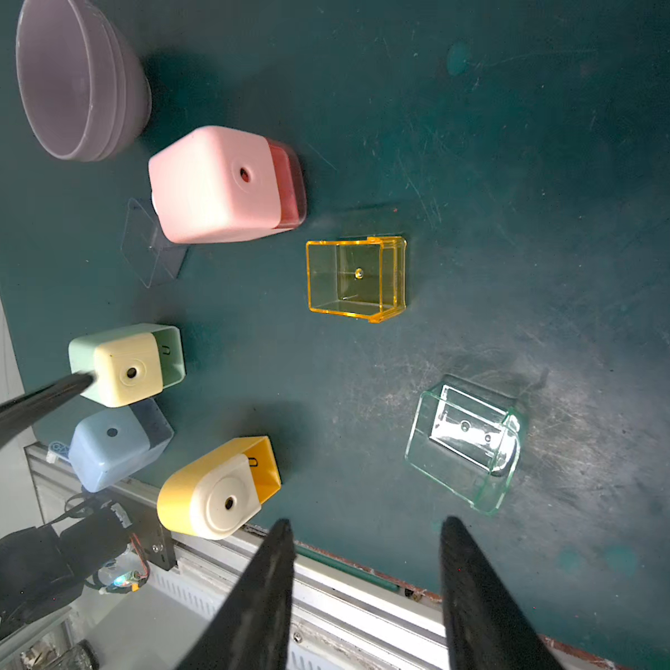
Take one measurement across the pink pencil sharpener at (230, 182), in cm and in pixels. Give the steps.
Actual size: about 9.6 cm
Endpoints: (152, 191), (301, 175)
Apparent size = sqrt((301 - 152)^2 + (191 - 175)^2) = 150 px
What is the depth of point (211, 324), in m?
0.356
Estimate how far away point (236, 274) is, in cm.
32.7
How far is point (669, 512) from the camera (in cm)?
19.6
